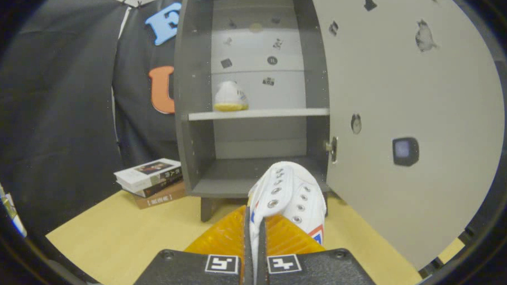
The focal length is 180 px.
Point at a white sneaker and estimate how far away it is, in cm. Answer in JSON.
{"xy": [231, 100], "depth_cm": 37.3}
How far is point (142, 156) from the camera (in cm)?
88.7
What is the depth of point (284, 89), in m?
0.62
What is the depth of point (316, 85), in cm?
48.4
